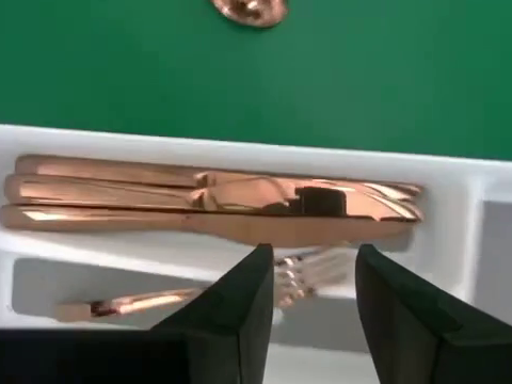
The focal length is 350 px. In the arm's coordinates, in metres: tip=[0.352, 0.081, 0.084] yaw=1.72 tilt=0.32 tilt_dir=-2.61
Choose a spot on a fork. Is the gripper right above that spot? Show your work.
Fork: at (305, 267)
Where the gripper would land: (317, 221)
Gap right in the picture ≈ -0.006 m
Gap up in the picture ≈ -0.024 m
Picture right, in the arm's axes = (cos(yaw), sin(yaw)) = (cos(1.72), sin(1.72)) = (-0.149, 0.989)
Picture up, in the arm's axes = (-sin(yaw), cos(yaw)) = (-0.989, -0.149)
Move = gap right × picture right + gap up × picture up = -0.006 × (-0.149, 0.989) + (-0.024) × (-0.989, -0.149) = (0.025, -0.002) m
New position = tip + move = (0.352, 0.081) + (0.025, -0.002) = (0.377, 0.079) m
Distance to move = √(0.025² + (-0.002)²) = 0.025 m
Lined up (within 0.02 m)? 0.025 ≥ 0.02, so no
